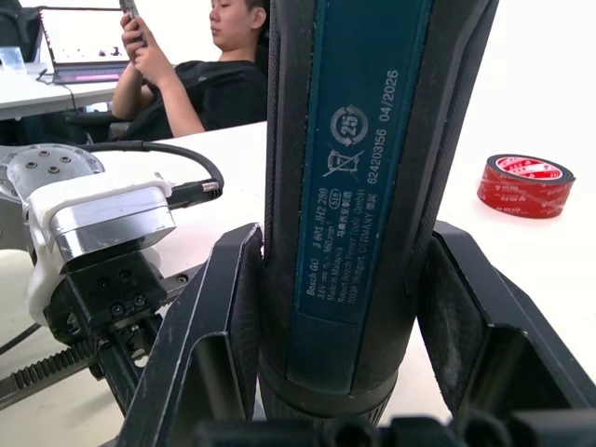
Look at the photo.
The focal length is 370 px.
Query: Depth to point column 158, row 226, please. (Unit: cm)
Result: about 13.6 centimeters
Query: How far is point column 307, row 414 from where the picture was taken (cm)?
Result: about 8.8 centimeters
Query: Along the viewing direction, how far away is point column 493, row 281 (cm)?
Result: about 6.3 centimeters
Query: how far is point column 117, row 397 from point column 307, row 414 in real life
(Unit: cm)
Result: about 8.9 centimeters
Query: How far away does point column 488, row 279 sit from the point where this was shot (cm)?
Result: about 6.4 centimeters
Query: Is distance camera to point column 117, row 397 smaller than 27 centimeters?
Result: yes
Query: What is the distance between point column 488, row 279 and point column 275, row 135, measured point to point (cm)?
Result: about 4.6 centimeters
